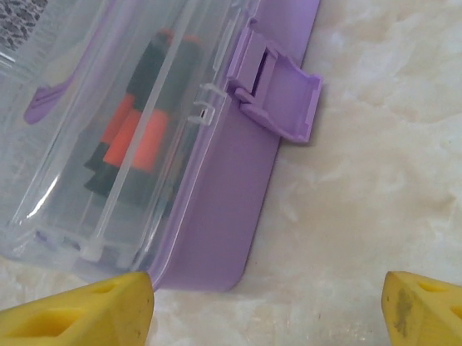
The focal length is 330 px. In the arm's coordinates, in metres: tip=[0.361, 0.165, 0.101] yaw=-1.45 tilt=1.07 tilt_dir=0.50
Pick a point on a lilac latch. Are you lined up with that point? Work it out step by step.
Lilac latch: at (279, 95)
Going straight down, the gripper lands at: (369, 309)
Error right in the image ≈ -0.027 m
Error up in the image ≈ 0.121 m
Image right, in the arm's axes = (cos(yaw), sin(yaw)) = (cos(-1.45), sin(-1.45)) = (0.121, -0.993)
Image up, in the arm's axes = (-sin(yaw), cos(yaw)) = (0.993, 0.121)
Move = error right × image right + error up × image up = -0.027 × (0.121, -0.993) + 0.121 × (0.993, 0.121) = (0.117, 0.041) m
Goal = tip + move = (0.361, 0.165) + (0.117, 0.041) = (0.478, 0.206) m
Length of the move = √(0.117² + 0.041²) = 0.124 m
Lined up (within 0.02 m)? 0.124 ≥ 0.02, so no
